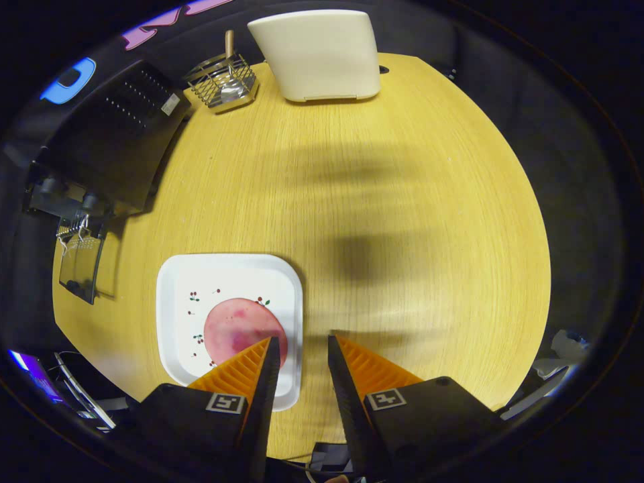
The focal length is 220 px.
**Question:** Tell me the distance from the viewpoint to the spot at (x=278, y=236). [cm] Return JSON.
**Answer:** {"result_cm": 18.8}

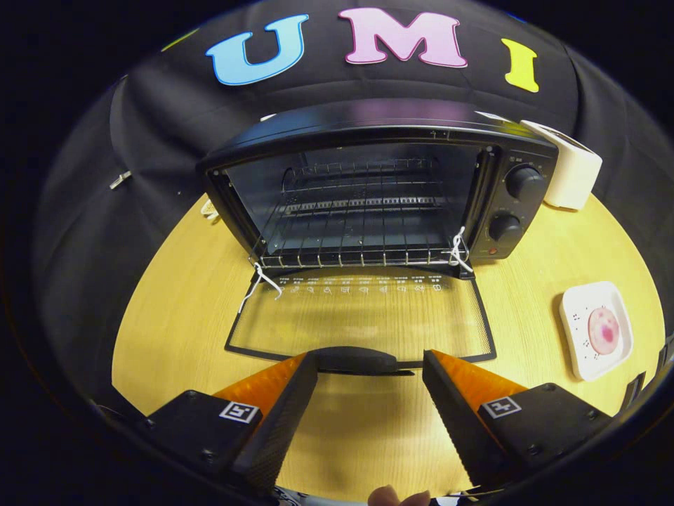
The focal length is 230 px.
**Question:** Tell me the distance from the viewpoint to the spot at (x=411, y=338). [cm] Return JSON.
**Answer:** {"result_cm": 20.8}

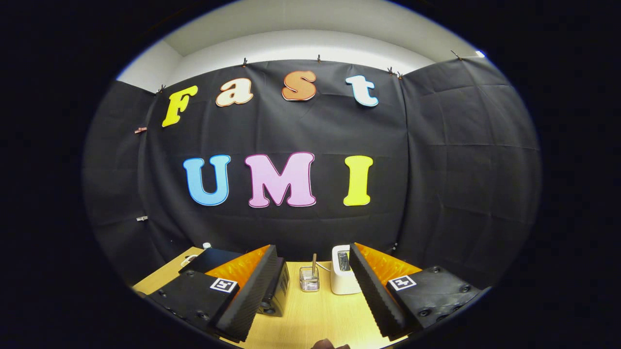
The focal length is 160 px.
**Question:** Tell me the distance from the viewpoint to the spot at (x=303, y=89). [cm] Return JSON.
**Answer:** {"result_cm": 75.6}

